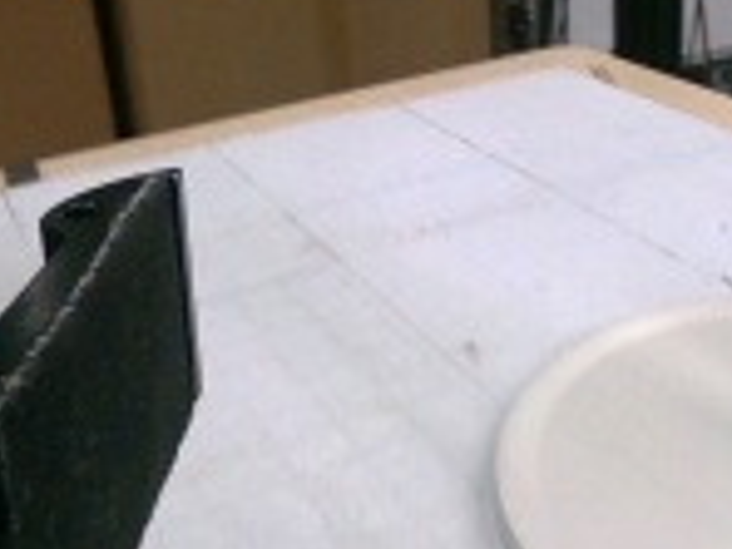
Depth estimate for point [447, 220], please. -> Depth: 54.0 cm.
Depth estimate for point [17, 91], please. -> Depth: 209.1 cm.
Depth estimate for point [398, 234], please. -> Depth: 53.0 cm.
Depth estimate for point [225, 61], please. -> Depth: 211.3 cm.
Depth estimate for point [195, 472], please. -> Depth: 37.1 cm.
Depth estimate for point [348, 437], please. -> Depth: 37.9 cm.
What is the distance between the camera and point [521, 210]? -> Around 53.8 cm.
